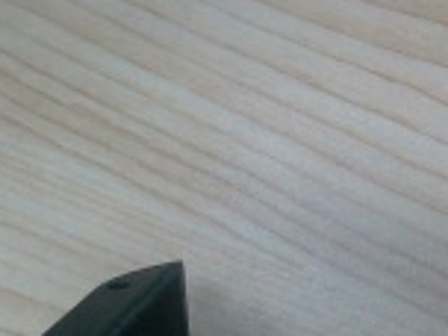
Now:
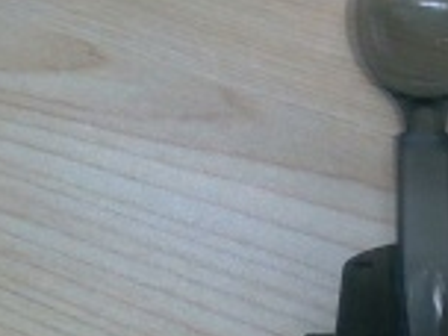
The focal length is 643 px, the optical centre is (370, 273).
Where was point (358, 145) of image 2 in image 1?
out of view
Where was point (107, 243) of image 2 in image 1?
out of view
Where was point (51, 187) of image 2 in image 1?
out of view
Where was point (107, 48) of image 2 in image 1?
out of view
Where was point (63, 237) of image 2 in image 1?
out of view
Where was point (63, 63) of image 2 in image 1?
out of view
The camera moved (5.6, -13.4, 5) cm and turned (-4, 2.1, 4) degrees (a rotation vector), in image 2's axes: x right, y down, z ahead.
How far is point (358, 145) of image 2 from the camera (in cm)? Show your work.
Match in image 1: out of view, so can't triangulate
Depth ≈ 13.1 cm
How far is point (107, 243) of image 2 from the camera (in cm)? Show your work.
Match in image 1: out of view, so can't triangulate
Depth ≈ 12.2 cm
